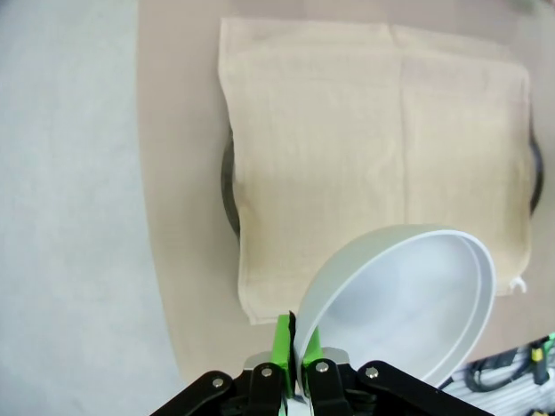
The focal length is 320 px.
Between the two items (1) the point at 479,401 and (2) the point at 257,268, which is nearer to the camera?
(2) the point at 257,268

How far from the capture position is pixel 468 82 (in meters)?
0.381

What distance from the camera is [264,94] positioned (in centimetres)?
35.3

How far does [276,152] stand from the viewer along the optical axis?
0.367 metres

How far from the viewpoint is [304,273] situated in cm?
39.2

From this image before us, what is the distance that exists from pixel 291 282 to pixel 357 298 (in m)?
0.238

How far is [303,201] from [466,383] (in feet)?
2.194

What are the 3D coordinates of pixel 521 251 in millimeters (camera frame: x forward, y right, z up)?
(446, 426, -72)

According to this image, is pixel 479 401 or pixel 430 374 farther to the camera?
pixel 479 401

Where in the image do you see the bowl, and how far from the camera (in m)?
(405,300), 0.166 m

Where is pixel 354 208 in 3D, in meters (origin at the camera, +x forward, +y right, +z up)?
(0.385, 0.094, 0.000)

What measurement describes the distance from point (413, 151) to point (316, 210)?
148mm

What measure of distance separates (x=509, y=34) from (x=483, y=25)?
0.063m

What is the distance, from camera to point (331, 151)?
14.71 inches

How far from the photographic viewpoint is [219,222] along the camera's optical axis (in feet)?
1.230

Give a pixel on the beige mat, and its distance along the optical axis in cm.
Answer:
(378, 148), 37.9 cm

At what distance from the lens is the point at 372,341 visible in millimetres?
172

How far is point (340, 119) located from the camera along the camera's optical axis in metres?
0.369

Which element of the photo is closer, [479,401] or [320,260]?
[320,260]
